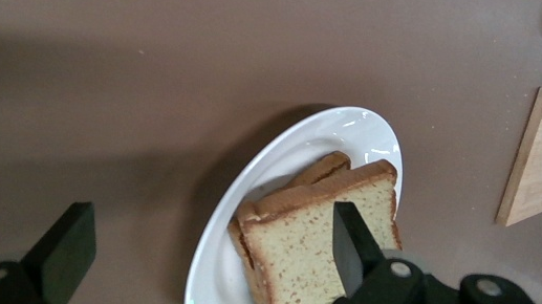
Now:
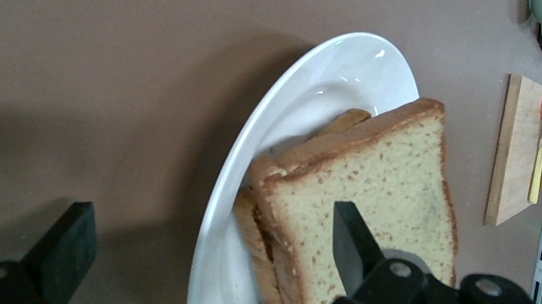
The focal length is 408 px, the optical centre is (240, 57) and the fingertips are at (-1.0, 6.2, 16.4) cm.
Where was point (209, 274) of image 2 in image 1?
[205, 277]
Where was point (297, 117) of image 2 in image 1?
[286, 162]
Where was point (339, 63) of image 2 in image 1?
[324, 126]
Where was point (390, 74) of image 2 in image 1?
[370, 129]
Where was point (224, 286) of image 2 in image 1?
[219, 281]
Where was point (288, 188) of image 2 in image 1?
[261, 228]
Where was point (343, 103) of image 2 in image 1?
[328, 148]
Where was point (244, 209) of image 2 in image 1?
[234, 233]
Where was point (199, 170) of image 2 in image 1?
[208, 193]
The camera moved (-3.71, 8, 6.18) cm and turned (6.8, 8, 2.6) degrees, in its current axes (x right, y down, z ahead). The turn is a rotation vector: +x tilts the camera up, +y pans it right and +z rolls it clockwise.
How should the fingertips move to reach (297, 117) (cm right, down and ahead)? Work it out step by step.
Same point in image 1: (286, 162)
Lens distortion: small
With the camera's turn undone = (286, 162) rotated by (-6.8, -8, -2.6) degrees = (235, 214)
Parallax in y = 214 - 117 = 97 px
Pixels from centre = 214 - 57 = 157 px
Depth = (focal length * move down - pixels from centre * move ahead) / parallax = (408 * 8 - 157 * 6.18) / 97 = (3264 - 970.26) / 97 = 2293.74 / 97 = 23.6 cm
Right of the camera = (x - centre x) * depth / focal length = (297 - 240) * 23.6 / 408 = 3.3 cm
Down from the camera = (y - centre y) * depth / focal length = (117 - 57) * 23.6 / 408 = 3.5 cm
Offset = (right, down, depth) - fingertips = (3.3, 3.5, 23.6) - (-1.0, 6.2, 16.4) = (4.3, -2.7, 7.2) cm
If I closed now, would that point be between the fingertips? no
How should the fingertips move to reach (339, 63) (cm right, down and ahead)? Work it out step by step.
Same point in image 1: (324, 126)
Lens distortion: small
With the camera's turn undone = (324, 126) rotated by (-6.8, -8, -2.6) degrees = (271, 173)
Parallax in y = 173 - 63 = 110 px
Pixels from centre = 173 - 57 = 116 px
Depth = (focal length * move down - pixels from centre * move ahead) / parallax = (408 * 8 - 116 * 6.18) / 110 = (3264 - 716.88) / 110 = 2547.12 / 110 = 23.2 cm
Right of the camera = (x - centre x) * depth / focal length = (339 - 240) * 23.2 / 408 = 5.6 cm
Down from the camera = (y - centre y) * depth / focal length = (63 - 57) * 23.2 / 408 = 0.3 cm
Offset = (right, down, depth) - fingertips = (5.6, 0.3, 23.2) - (-1.0, 6.2, 16.4) = (6.6, -5.9, 6.8) cm
If I closed now, would that point be between the fingertips? no
